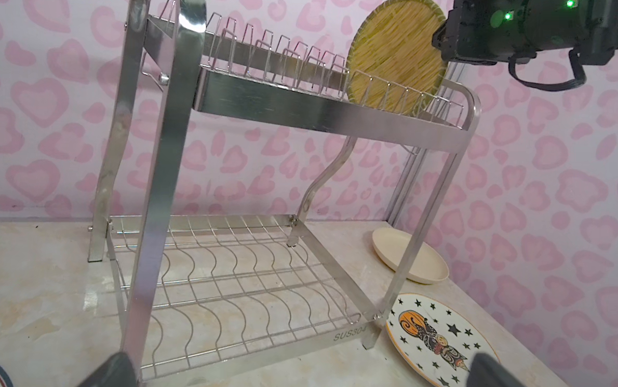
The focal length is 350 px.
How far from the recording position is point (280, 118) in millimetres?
298

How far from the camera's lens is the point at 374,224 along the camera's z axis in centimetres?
103.6

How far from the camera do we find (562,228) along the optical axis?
772mm

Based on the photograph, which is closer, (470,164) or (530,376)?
(530,376)

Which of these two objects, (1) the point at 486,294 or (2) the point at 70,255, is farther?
(1) the point at 486,294

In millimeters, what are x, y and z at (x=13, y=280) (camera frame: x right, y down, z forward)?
(-406, 110, 469)

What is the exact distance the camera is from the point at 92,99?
1.862 feet

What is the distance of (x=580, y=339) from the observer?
2.442ft

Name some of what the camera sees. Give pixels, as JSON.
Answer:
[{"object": "prongs", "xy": [298, 64]}]

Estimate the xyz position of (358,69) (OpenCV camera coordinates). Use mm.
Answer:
(79, -188, 559)

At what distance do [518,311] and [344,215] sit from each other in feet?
1.540

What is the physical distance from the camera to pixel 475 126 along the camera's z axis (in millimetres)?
469

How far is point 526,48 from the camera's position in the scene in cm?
32.6

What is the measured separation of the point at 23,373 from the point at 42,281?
0.136 metres

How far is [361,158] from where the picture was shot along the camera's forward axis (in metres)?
0.955

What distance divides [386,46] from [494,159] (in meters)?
0.522

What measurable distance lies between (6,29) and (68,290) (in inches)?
14.17

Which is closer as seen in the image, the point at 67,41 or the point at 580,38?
the point at 580,38
